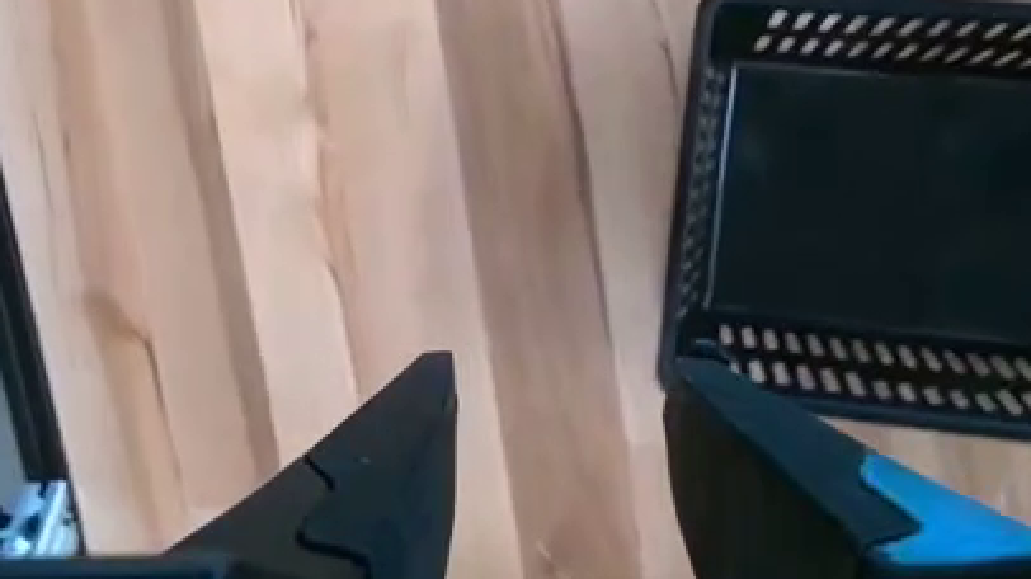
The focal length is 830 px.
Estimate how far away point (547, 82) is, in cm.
27.7
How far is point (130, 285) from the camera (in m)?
0.32
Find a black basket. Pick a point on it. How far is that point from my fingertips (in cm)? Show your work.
Where the fingertips would meet: at (565, 385), depth ≈ 10.9 cm
Black basket: at (976, 232), depth ≈ 25.9 cm
Forward = object depth − fingertip depth = 25.9 − 10.9 = 15.0 cm
Right of the fingertips ≈ 14.5 cm
Down from the fingertips ≈ -2.2 cm
Distance = √(forward² + right² + down²) = √(15.0² + 14.5² + (-2.2)²) = 21.0 cm
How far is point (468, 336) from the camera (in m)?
0.29
